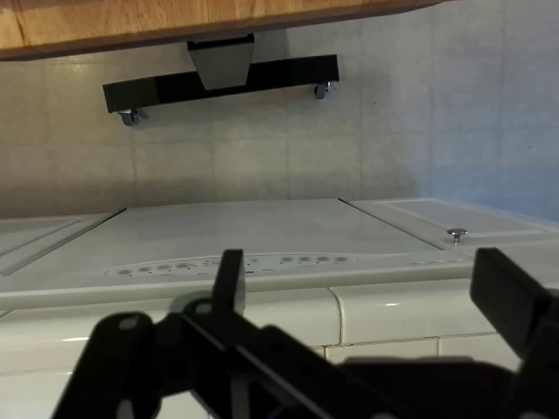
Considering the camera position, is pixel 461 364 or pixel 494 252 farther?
pixel 494 252

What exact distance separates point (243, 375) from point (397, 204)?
102.3 centimetres

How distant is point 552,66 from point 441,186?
0.49 m

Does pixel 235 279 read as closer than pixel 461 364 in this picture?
No

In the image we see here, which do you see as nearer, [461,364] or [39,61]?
[461,364]

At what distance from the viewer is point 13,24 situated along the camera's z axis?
0.45 meters

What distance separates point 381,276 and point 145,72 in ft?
3.24

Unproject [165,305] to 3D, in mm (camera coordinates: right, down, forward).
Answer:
(-107, 89, 397)

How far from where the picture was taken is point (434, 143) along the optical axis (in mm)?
1290

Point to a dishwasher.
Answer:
(235, 226)

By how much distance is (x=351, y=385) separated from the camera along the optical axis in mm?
77

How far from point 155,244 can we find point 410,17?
3.303ft

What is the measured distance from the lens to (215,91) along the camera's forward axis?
108.2cm

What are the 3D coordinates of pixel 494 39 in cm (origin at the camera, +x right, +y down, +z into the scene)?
(63.4, -50.2, 126.5)

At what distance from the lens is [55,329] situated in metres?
0.38

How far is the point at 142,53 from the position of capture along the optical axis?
1.18 m

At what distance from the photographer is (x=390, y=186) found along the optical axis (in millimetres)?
1295

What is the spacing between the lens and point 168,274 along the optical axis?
1.597 feet
